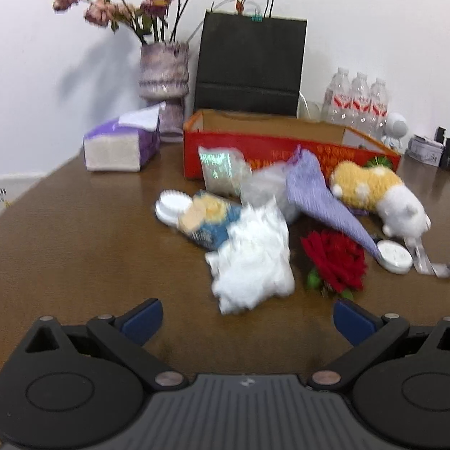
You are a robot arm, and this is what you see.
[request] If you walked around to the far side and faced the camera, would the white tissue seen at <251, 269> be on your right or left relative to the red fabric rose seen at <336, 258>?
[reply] right
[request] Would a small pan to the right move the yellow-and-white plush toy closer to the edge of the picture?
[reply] no
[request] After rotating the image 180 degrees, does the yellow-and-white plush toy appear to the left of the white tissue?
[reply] yes
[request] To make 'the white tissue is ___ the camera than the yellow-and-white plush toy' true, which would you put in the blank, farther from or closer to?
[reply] closer to
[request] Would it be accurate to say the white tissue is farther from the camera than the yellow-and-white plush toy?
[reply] no
